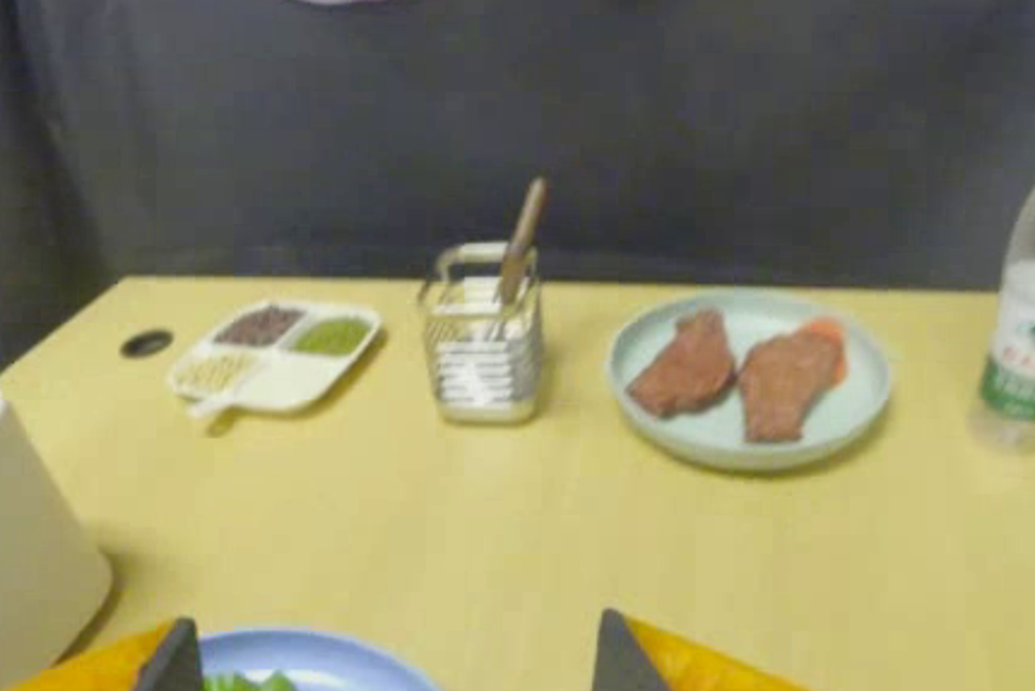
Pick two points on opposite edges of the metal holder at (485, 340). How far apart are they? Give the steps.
Physical size ≈ 8.5 cm
Edge pixels: (421, 337), (541, 329)
Size in pixels = √((541 - 421)² + (337 - 329)²) = 120 px
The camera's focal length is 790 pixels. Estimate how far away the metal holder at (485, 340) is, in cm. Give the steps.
Distance = focal length · physical size / size in pixels = 790 · 8.5 / 120 = 56.0 cm
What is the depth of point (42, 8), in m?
0.906
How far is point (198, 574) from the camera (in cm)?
46.4
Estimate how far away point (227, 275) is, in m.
1.039
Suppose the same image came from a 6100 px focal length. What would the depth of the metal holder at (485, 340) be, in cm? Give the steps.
Distance = focal length · physical size / size in pixels = 6100 · 8.5 / 120 = 432.1 cm
